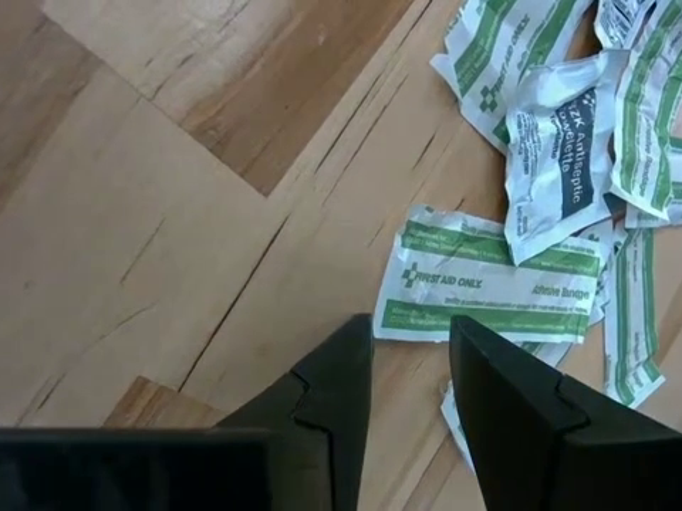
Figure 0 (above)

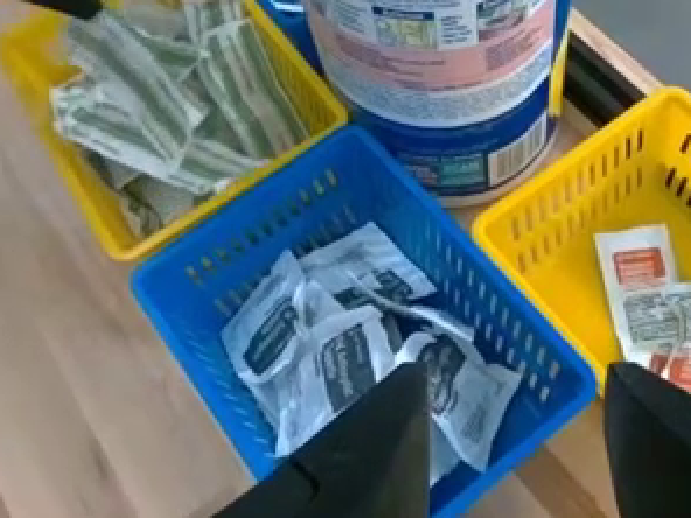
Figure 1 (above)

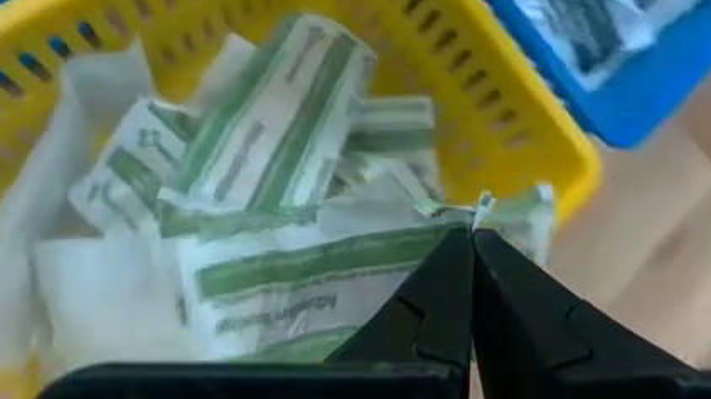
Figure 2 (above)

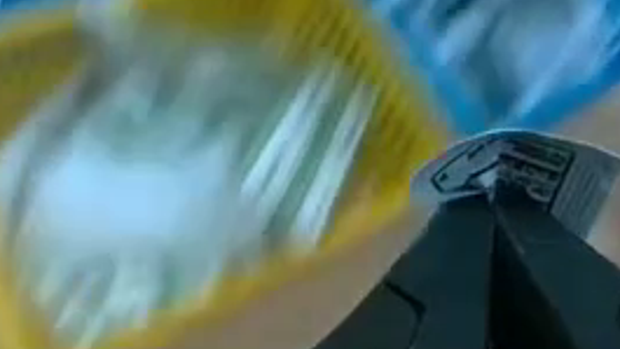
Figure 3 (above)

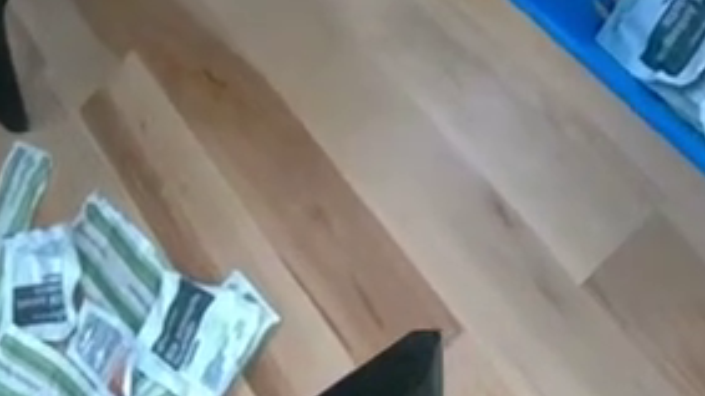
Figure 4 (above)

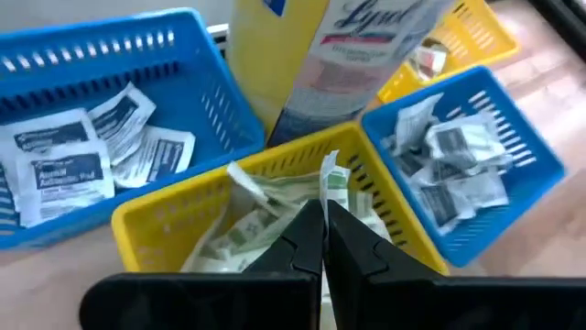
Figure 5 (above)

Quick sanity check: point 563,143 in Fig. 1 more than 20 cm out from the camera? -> yes
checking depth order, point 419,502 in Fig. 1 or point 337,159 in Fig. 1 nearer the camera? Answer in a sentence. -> For point 419,502 in Fig. 1 versus point 337,159 in Fig. 1, closer to the camera is point 419,502 in Fig. 1.
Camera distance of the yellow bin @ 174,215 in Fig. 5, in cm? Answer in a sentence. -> The depth of the yellow bin @ 174,215 in Fig. 5 is 16.7 cm.
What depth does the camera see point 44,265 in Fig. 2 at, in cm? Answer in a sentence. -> Point 44,265 in Fig. 2 is at a depth of 13.4 cm.
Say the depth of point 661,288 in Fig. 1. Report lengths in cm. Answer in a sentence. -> The distance between the lens and point 661,288 in Fig. 1 is 31.3 cm.
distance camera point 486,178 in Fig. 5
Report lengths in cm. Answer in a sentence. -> The range from the camera to point 486,178 in Fig. 5 is 23.0 cm.
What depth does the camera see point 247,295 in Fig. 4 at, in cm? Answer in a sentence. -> From the lens, point 247,295 in Fig. 4 is about 35.8 cm away.
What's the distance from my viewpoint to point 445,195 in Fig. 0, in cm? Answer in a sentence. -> Point 445,195 in Fig. 0 lies at roughly 11.9 cm from the camera.
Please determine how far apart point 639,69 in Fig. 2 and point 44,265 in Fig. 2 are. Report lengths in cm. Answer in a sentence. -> The distance of point 639,69 in Fig. 2 from point 44,265 in Fig. 2 is about 17.9 cm.
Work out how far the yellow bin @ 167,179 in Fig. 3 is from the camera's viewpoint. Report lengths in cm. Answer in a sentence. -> Measured from the camera, the yellow bin @ 167,179 in Fig. 3 is 25.1 cm away.
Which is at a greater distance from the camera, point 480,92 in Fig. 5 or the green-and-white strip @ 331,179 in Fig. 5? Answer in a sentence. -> Measured from the camera, the farther of point 480,92 in Fig. 5 and the green-and-white strip @ 331,179 in Fig. 5 is point 480,92 in Fig. 5.
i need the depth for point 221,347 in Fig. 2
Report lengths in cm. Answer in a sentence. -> From where the picture was taken, point 221,347 in Fig. 2 is about 13.6 cm away.
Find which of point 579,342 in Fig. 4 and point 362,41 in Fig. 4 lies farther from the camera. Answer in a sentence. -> Of the two, point 579,342 in Fig. 4 and point 362,41 in Fig. 4, the farther is point 362,41 in Fig. 4.
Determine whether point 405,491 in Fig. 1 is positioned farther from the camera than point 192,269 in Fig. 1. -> no
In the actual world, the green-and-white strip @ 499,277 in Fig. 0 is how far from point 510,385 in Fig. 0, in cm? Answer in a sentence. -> The distance from the green-and-white strip @ 499,277 in Fig. 0 to point 510,385 in Fig. 0 is 7.2 cm.
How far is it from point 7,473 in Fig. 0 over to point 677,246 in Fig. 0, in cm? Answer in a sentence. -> The distance of point 7,473 in Fig. 0 from point 677,246 in Fig. 0 is about 24.8 cm.
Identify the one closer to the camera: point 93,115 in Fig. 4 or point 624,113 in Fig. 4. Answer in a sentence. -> Between point 93,115 in Fig. 4 and point 624,113 in Fig. 4, the one that comes first in depth is point 624,113 in Fig. 4.
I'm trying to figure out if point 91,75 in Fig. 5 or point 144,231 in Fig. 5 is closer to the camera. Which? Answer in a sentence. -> Of point 144,231 in Fig. 5 and point 91,75 in Fig. 5, the one nearer the lens is point 144,231 in Fig. 5.
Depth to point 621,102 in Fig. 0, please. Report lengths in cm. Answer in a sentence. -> The image puts point 621,102 in Fig. 0 at a depth of 14.5 cm.
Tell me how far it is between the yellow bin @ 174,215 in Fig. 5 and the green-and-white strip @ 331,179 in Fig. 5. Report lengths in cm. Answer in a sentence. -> Measured in 3D, the distance from the yellow bin @ 174,215 in Fig. 5 to the green-and-white strip @ 331,179 in Fig. 5 is 9.9 cm.
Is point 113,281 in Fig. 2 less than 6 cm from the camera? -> no
